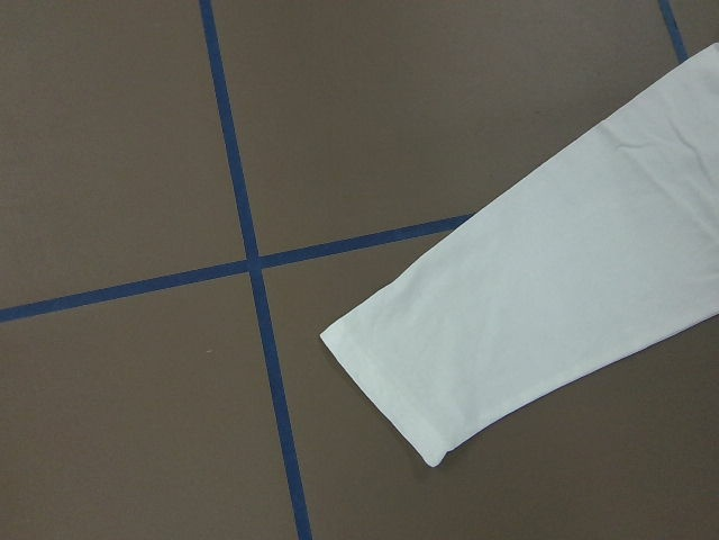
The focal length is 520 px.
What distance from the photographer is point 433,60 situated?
1.465 ft

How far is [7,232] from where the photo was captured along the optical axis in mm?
409

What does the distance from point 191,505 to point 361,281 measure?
0.206 m

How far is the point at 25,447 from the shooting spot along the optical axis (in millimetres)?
382

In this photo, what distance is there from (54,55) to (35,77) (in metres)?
0.024

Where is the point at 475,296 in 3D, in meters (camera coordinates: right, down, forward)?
(0.091, 0.018, 0.412)

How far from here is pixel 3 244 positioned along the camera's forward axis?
0.407 metres

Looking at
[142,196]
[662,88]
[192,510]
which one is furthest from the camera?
[662,88]

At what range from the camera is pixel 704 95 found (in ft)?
1.474

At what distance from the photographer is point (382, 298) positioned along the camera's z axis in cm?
40.9

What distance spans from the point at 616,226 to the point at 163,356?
0.373 m

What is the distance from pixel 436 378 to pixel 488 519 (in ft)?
0.355

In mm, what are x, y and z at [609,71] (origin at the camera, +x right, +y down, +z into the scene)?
(216, -174, 451)

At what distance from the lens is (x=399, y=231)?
42.1 centimetres

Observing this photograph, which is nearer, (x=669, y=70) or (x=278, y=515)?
(x=278, y=515)

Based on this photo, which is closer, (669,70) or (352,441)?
(352,441)

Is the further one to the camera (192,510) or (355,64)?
(355,64)

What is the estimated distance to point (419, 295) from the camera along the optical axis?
410 mm

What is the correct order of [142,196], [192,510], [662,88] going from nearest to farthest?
[192,510]
[142,196]
[662,88]

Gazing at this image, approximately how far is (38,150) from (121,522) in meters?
0.296

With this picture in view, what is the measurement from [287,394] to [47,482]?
0.183 meters

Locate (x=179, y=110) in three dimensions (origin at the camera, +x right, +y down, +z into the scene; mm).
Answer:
(-149, -134, 430)

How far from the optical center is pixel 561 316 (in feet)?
1.350
